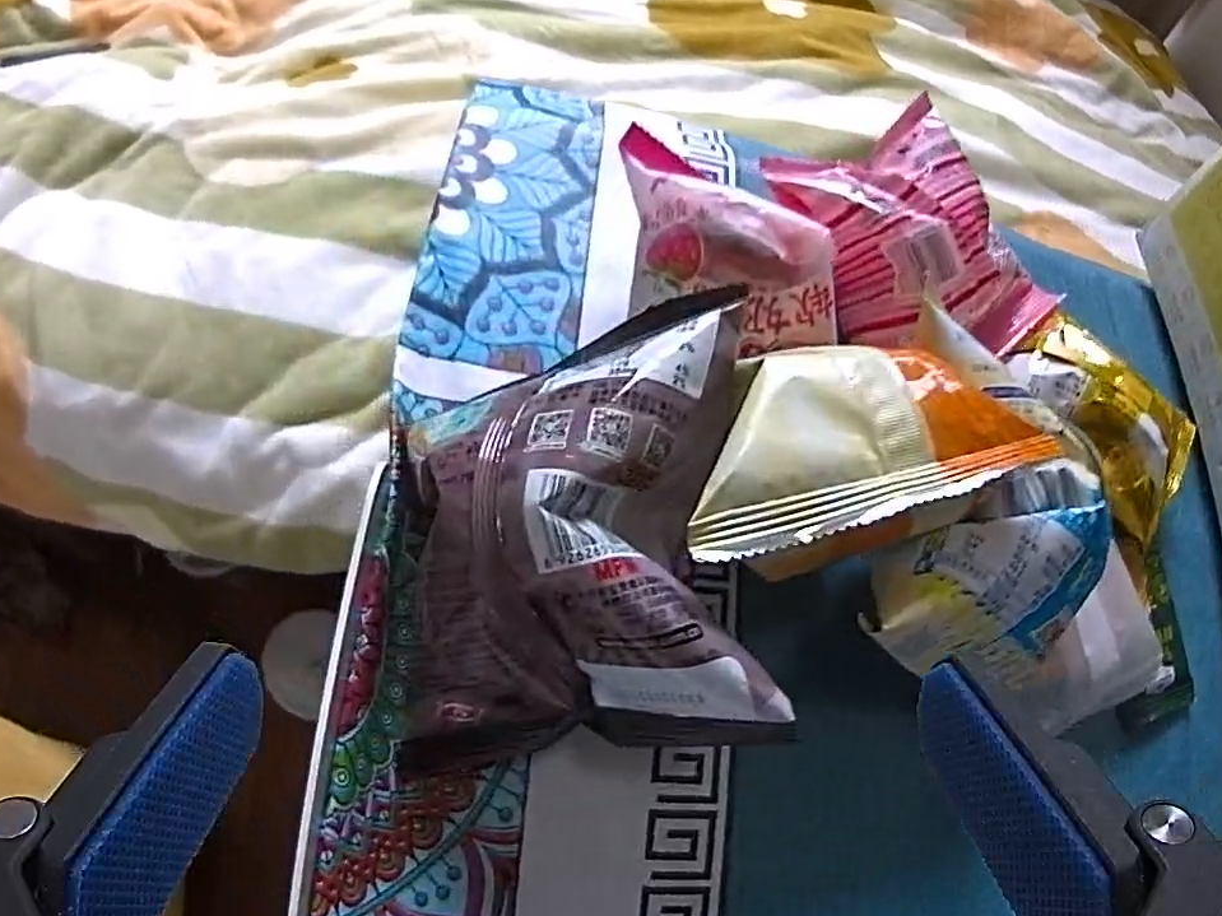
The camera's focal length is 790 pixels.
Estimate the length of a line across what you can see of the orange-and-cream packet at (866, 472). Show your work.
True span ≈ 5.4 cm
Endpoints: (827, 346), (889, 545)
Apparent span = √((889 - 827)² + (545 - 346)²) = 208 px
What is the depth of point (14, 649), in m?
0.770
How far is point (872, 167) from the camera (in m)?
0.298
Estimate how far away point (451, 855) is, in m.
0.205
